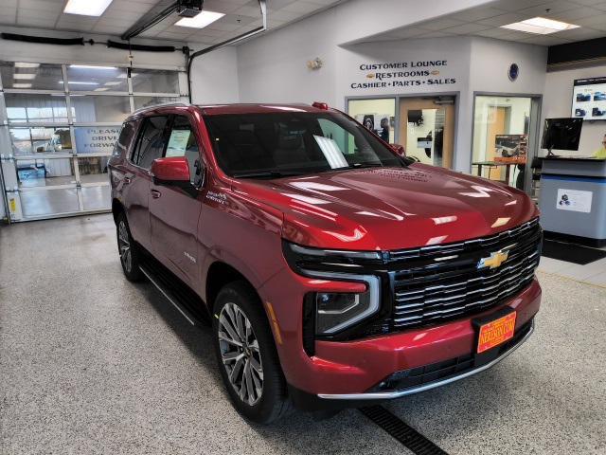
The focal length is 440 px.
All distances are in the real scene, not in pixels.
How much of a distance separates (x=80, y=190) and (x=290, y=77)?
5.00 metres

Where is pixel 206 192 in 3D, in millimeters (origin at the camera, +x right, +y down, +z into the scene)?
(-524, -189, 2396)

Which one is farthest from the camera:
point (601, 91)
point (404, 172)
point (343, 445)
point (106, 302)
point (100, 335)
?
point (601, 91)

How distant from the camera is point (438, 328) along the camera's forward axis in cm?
174

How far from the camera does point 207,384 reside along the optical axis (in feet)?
8.64

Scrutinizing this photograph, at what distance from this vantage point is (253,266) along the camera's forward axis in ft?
6.27

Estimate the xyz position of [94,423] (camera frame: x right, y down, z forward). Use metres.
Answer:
(-1.09, 1.02, 2.30)

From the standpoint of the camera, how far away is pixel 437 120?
8461 mm

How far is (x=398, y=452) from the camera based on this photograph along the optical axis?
2023 mm

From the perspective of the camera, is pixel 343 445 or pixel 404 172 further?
pixel 404 172

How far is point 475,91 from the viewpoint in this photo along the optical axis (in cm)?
814

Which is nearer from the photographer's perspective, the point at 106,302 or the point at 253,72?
the point at 106,302

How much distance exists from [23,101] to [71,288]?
5.98 meters

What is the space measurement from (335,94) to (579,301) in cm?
585

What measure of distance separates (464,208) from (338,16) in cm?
713

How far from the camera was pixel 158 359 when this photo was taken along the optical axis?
2.96 meters

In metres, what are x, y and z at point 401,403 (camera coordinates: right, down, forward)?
(0.54, 0.96, 2.41)

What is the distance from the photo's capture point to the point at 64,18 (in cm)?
781

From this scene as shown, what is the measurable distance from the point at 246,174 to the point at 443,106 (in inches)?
273

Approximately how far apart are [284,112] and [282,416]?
6.31 feet

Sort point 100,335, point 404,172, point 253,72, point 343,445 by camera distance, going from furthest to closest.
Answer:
point 253,72 → point 100,335 → point 404,172 → point 343,445

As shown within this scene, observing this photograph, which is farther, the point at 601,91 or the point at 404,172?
the point at 601,91

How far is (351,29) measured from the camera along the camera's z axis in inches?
305
